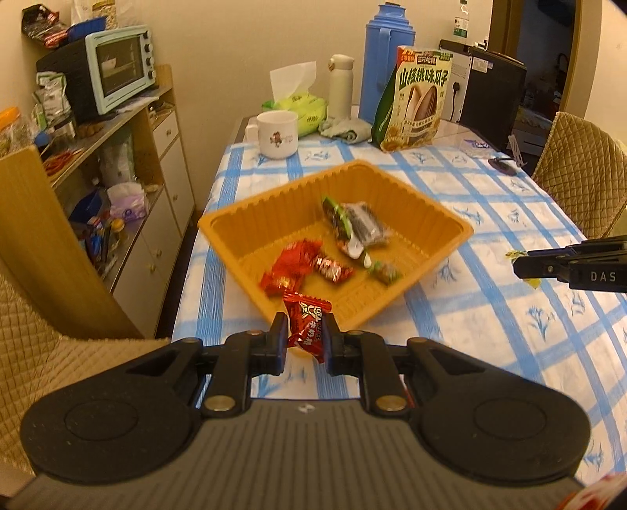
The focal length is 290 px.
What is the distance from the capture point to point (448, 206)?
47.1 centimetres

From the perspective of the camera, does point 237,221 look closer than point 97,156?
Yes

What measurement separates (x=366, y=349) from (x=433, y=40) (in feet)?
4.72

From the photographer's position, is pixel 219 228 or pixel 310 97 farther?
pixel 310 97

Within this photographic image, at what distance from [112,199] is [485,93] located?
146.5 cm

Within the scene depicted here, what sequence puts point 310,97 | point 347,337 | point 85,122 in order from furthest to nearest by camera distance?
point 85,122 > point 310,97 > point 347,337

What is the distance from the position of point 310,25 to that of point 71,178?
46.44 inches

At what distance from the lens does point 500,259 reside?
379 mm

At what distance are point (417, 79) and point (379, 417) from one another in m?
0.65

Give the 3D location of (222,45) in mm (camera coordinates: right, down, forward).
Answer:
(-358, -868, 998)

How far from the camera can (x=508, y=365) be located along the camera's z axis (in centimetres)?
25.5

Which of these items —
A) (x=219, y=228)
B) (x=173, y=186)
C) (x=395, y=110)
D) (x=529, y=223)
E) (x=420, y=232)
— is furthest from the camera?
(x=173, y=186)

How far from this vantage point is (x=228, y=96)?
1168mm

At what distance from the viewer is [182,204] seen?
133.0 centimetres

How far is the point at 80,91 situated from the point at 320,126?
799 mm

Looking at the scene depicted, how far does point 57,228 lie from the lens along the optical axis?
0.50 metres

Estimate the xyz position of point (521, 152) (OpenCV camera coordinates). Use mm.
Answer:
(2641, -1171, 2713)

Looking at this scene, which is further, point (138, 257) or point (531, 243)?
point (138, 257)

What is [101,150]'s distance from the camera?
2.985 ft

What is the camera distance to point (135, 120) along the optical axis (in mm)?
883

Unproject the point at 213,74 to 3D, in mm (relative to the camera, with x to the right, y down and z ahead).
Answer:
(-411, -770, 1088)

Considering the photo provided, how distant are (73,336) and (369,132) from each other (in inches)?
46.47

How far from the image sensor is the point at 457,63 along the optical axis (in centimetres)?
89.7
